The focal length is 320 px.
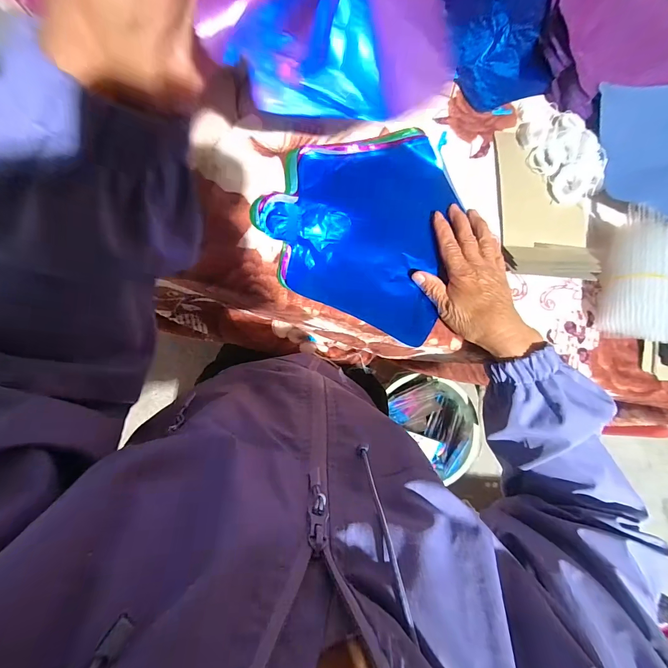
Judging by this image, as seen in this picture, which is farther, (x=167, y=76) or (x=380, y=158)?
(x=380, y=158)

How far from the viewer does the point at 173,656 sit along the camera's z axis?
10.8 cm

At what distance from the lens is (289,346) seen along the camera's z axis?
0.522 m

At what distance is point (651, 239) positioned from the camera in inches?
14.18

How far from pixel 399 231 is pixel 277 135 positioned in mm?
177

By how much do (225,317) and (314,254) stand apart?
21.4cm

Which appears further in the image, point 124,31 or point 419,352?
point 419,352

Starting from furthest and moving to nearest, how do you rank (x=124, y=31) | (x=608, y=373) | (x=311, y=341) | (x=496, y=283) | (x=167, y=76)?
(x=311, y=341) → (x=608, y=373) → (x=496, y=283) → (x=167, y=76) → (x=124, y=31)

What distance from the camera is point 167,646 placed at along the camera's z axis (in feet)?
0.357

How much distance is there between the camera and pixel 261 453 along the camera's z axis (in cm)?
21.4

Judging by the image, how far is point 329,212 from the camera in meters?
0.366

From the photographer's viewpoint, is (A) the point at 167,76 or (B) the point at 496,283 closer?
(A) the point at 167,76

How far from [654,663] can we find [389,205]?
0.417m

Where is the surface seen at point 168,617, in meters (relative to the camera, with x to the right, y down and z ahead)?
(-0.059, 0.100, 0.114)

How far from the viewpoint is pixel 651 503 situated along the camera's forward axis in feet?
4.475

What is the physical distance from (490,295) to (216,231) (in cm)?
30.1

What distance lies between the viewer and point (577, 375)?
32.0 cm

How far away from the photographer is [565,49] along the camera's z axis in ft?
1.378

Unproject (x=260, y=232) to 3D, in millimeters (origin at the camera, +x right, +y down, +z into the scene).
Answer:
(-81, -112, 355)

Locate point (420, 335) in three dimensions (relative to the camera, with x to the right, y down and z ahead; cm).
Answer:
(9.7, 0.2, 36.2)

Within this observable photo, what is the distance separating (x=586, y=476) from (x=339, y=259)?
0.327 meters

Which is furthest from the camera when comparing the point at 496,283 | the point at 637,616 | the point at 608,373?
the point at 608,373

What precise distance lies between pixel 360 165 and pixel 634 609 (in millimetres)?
452
